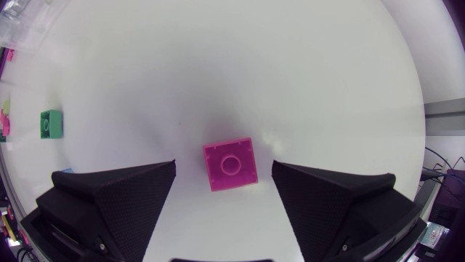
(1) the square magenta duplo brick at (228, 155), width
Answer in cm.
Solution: 3.1 cm
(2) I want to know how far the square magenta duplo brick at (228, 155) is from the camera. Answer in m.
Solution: 0.105 m
